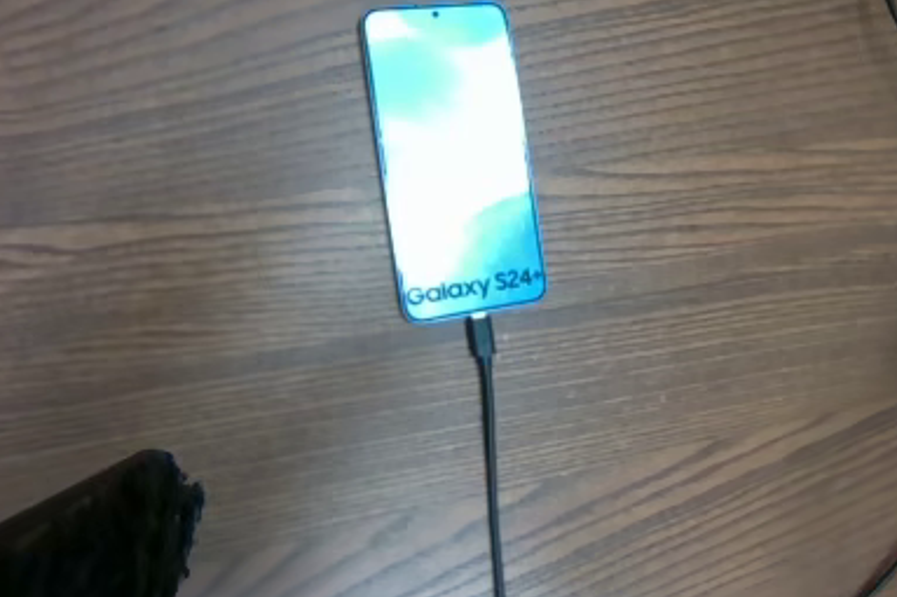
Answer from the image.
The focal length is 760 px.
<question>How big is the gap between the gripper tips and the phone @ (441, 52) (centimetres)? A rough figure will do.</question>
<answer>32 centimetres</answer>
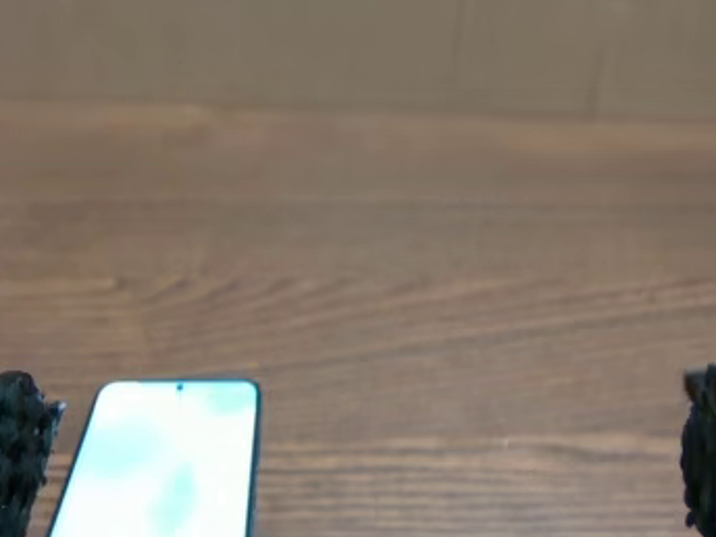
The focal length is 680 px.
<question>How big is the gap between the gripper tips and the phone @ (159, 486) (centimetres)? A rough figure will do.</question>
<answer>22 centimetres</answer>
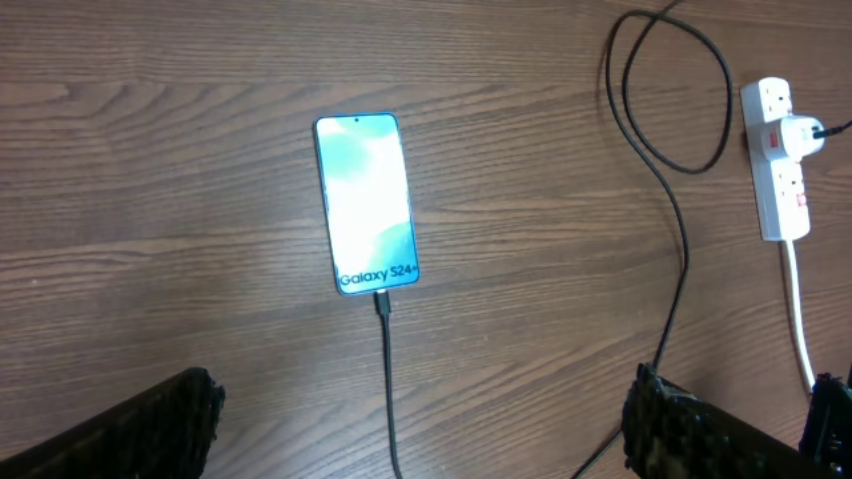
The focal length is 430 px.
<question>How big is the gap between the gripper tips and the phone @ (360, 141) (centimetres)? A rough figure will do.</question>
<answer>32 centimetres</answer>
